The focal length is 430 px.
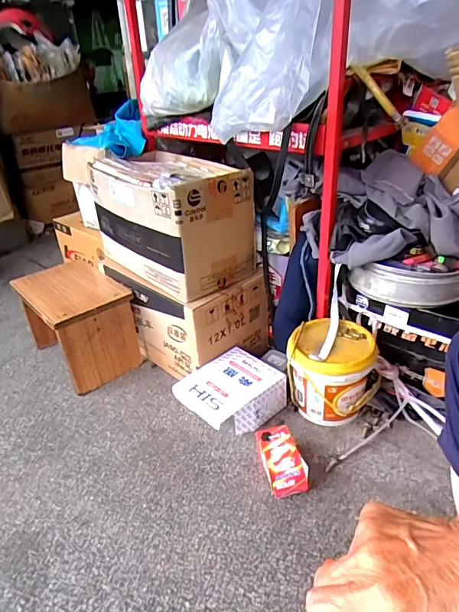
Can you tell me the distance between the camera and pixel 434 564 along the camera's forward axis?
250mm

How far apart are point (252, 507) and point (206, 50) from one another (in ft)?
2.69

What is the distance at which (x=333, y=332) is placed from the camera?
89.9 cm

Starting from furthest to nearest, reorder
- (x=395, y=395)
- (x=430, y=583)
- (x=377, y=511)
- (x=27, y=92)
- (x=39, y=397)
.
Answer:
(x=27, y=92) → (x=39, y=397) → (x=395, y=395) → (x=377, y=511) → (x=430, y=583)

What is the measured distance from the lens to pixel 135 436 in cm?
90.7

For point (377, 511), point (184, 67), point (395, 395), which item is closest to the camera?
point (377, 511)

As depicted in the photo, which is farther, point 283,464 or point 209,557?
point 283,464

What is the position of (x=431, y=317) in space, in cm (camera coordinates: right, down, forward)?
(40.4, 2.4, 85.2)

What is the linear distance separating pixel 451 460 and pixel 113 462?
627 mm

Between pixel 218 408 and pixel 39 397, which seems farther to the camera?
pixel 39 397

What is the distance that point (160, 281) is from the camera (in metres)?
0.94

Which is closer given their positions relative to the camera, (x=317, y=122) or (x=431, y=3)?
(x=431, y=3)

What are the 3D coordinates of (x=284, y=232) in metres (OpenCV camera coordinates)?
(0.125, -0.169, 0.978)

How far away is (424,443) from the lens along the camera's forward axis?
2.767ft

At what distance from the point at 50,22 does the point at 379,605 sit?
2.05m

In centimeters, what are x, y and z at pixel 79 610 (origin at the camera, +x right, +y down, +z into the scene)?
(-21.9, 44.5, 62.2)

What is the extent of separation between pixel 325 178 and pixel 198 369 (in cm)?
47.9

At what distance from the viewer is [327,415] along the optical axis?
0.89 metres

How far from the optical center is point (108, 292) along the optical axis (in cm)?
101.9

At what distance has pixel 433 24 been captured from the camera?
67.5 centimetres

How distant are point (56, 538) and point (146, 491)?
16.1 centimetres

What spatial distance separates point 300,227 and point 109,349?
539 mm

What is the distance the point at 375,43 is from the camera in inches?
27.04
